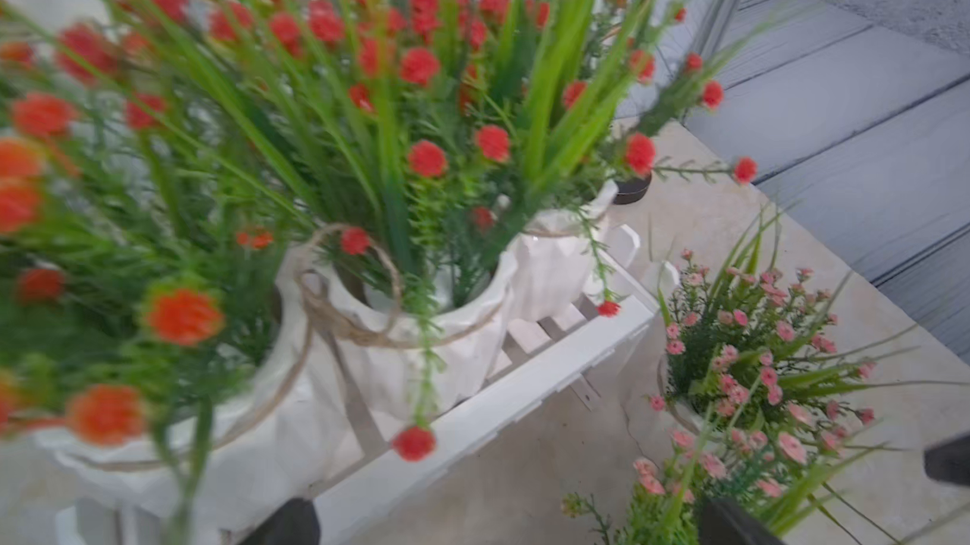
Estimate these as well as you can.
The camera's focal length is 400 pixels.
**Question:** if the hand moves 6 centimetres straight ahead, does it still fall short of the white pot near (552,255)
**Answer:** Yes

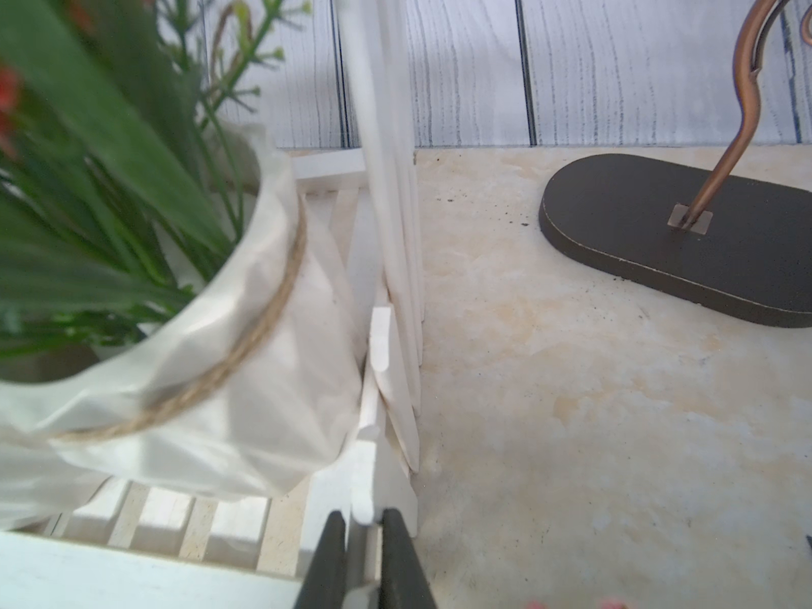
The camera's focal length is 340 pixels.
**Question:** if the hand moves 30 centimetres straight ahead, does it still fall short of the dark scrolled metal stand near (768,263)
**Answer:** No

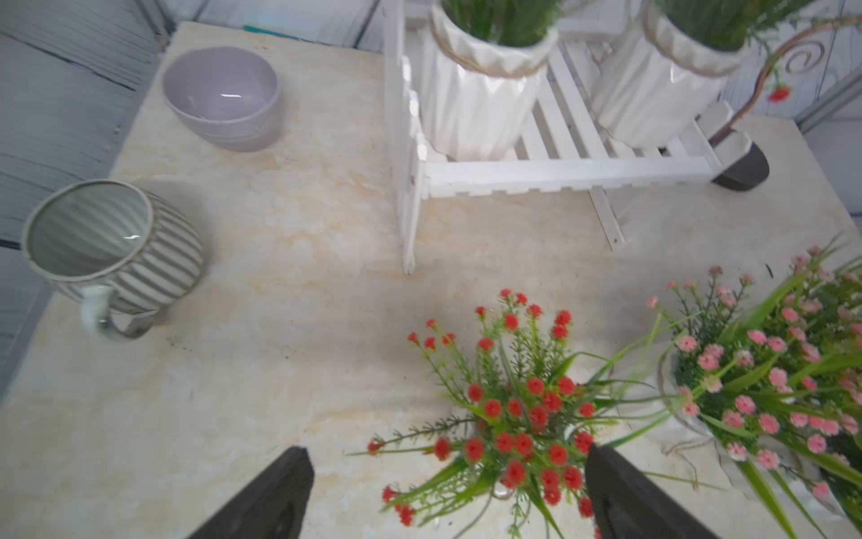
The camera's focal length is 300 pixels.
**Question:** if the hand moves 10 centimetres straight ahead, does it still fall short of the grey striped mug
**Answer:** Yes

